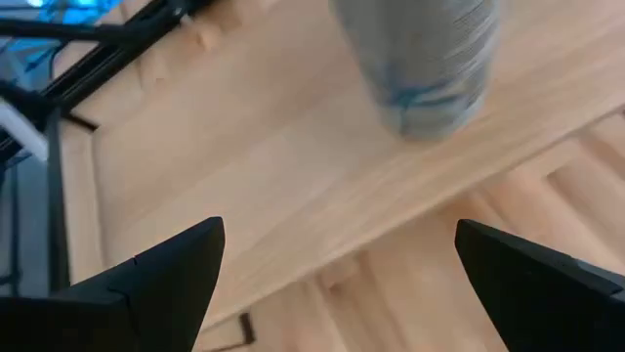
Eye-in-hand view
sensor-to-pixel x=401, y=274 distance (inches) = 11.2
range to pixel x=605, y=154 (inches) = 10.2
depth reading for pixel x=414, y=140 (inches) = 6.7
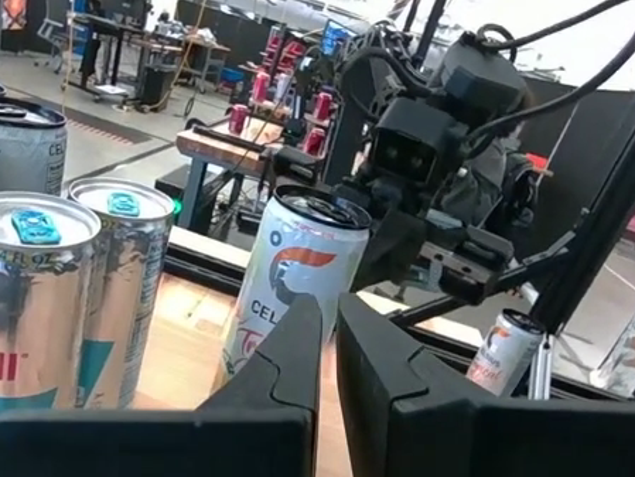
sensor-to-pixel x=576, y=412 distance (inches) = 1.5
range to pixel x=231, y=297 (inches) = 28.8
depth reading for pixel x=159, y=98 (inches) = 215.7
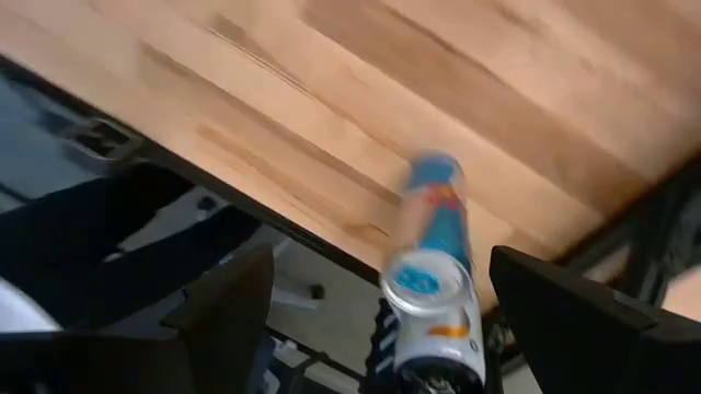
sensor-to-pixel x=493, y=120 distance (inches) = 11.0
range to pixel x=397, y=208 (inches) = 13.5
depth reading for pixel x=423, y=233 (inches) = 8.6
